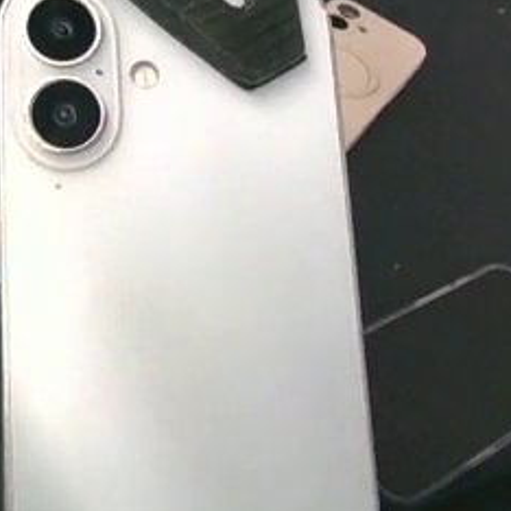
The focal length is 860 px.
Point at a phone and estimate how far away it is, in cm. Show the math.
Location: (193, 498)
Endpoints: (2, 325), (358, 315)
Size in the image = sqrt((358 - 2)^2 + (325 - 315)^2) = 356 px
Actual size ≈ 7.0 cm
Depth = focal length * actual size / size in the image = 860 * 7.0 / 356 = 16.9 cm
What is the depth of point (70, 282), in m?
0.163
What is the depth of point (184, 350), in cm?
16.4
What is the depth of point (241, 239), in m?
0.170
